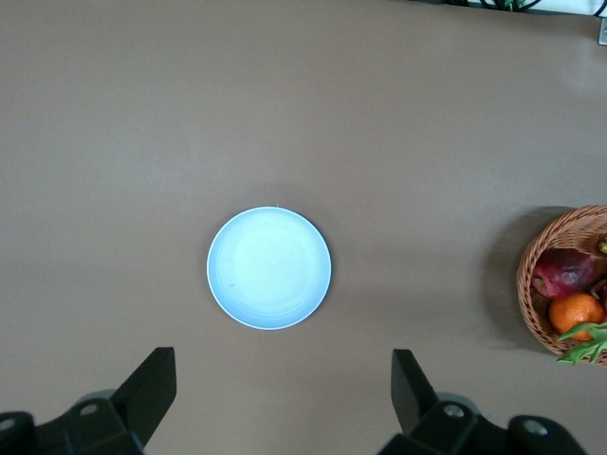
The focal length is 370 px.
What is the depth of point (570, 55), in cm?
59.5
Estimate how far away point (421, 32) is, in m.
0.59
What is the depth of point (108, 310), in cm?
61.8
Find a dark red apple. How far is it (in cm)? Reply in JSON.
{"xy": [563, 270], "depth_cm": 53.5}
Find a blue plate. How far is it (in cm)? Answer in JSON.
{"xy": [268, 263], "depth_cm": 60.6}
